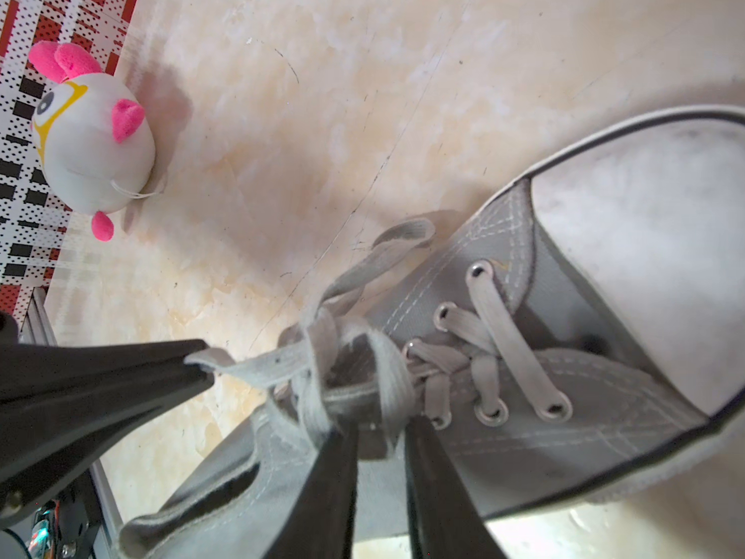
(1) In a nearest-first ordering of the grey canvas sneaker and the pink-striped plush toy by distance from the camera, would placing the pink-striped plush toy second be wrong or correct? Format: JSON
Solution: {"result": "correct"}
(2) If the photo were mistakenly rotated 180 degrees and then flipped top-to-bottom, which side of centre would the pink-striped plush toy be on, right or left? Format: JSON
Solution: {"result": "right"}
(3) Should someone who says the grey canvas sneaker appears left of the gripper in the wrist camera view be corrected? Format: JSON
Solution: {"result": "yes"}
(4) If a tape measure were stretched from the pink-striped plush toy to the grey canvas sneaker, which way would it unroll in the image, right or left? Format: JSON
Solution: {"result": "right"}
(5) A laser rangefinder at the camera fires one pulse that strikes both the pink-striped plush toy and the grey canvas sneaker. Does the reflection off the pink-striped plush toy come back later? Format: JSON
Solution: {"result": "yes"}
